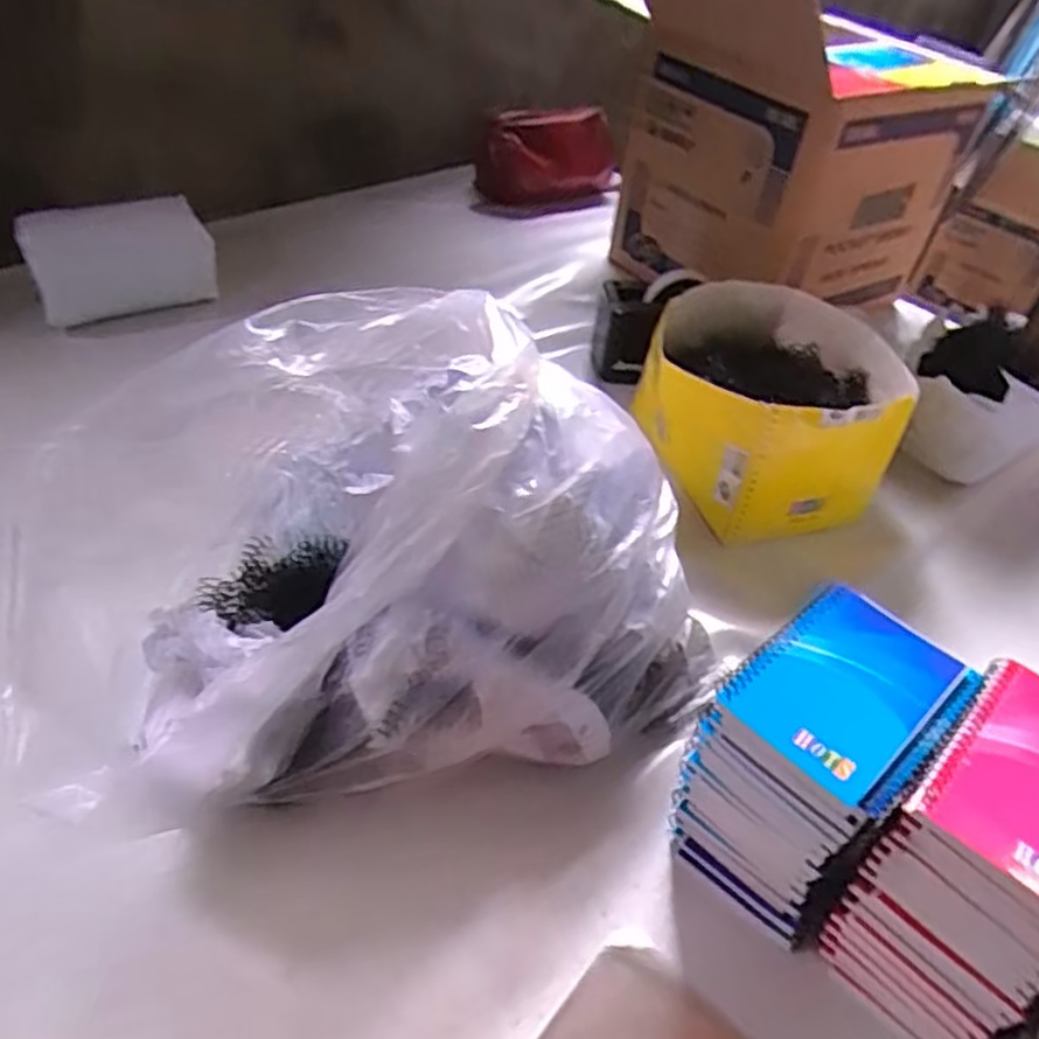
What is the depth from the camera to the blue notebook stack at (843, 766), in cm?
47.9
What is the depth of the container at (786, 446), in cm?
78.2
